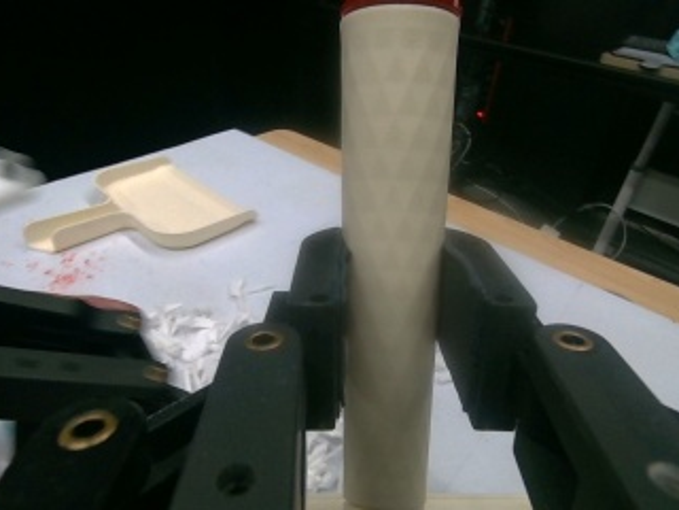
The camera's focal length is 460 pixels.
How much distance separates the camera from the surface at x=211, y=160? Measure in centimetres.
59.9 centimetres.
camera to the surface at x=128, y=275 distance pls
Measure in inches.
15.8 inches.
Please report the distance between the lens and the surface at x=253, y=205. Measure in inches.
20.2 inches.
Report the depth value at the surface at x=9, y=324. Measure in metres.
0.129 metres.
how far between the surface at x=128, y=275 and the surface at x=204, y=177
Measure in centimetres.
19.2 centimetres.
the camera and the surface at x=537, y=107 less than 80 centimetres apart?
No.
